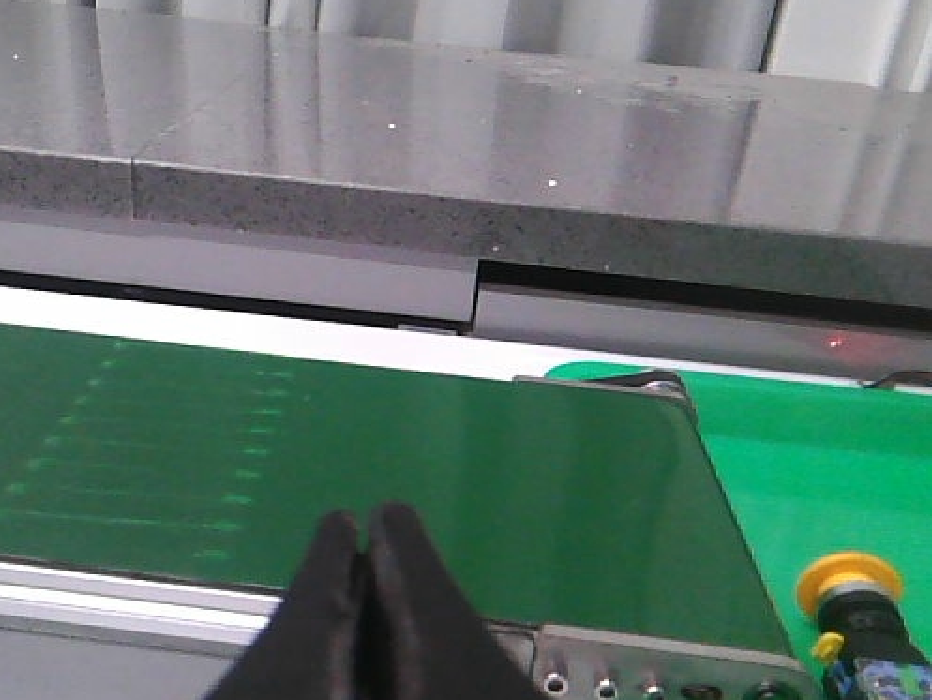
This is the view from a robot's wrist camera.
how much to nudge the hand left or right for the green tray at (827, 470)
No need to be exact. Right: 23 cm
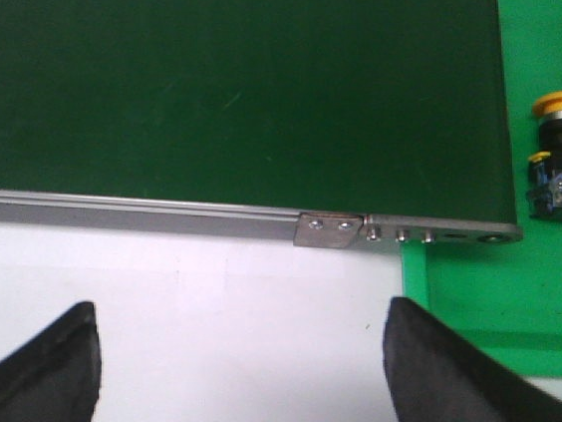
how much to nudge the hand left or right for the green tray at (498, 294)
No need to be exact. Right: 15 cm
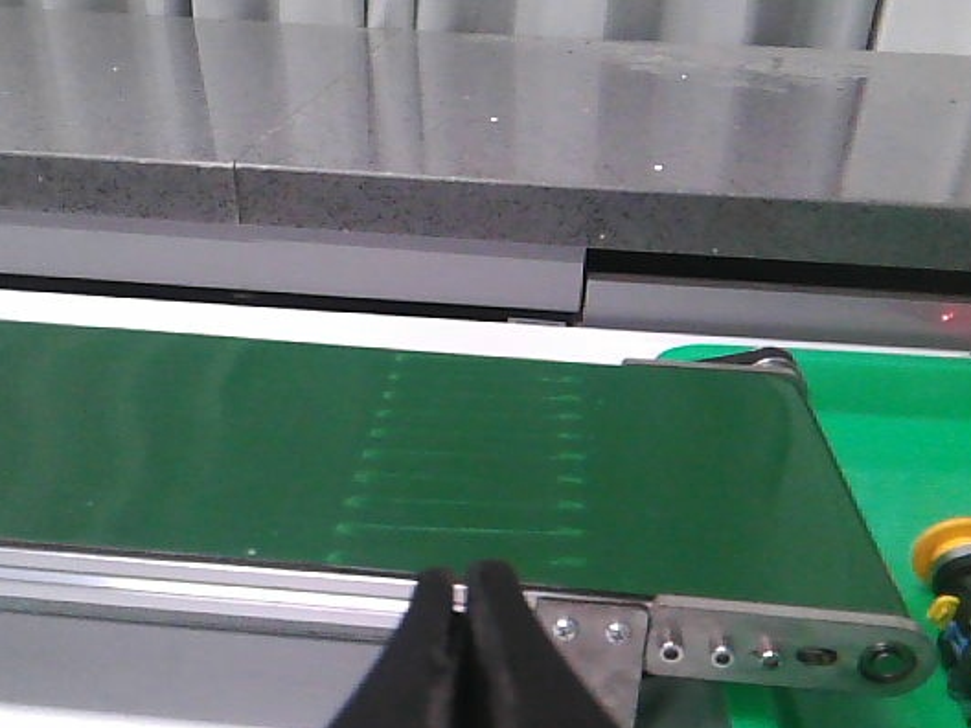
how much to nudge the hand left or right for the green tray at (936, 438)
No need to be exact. Right: 24 cm
